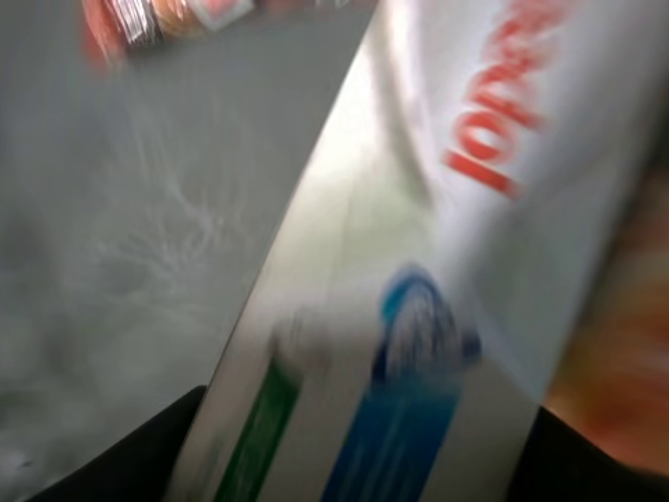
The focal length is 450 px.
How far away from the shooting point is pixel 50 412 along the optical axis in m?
0.148

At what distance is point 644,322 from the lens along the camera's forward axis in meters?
0.104

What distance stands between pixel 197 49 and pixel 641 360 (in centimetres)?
13.3

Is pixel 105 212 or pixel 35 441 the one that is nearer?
pixel 105 212

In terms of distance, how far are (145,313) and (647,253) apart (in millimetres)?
134

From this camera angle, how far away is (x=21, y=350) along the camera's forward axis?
5.63 inches

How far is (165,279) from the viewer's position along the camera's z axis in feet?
0.433

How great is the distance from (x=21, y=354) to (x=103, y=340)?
28 millimetres

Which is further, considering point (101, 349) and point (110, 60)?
point (101, 349)

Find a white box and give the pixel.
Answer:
(377,279)

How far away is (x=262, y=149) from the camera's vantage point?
0.120 m

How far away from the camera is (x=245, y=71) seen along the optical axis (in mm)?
115

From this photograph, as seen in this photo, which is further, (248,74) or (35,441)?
(35,441)

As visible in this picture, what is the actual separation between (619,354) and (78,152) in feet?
0.488

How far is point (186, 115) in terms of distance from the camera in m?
0.119

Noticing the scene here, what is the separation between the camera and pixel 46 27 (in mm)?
116

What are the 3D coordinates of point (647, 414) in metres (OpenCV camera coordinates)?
(0.076, 0.040, 0.107)

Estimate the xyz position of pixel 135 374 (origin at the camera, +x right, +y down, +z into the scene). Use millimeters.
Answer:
(-61, 38, 142)
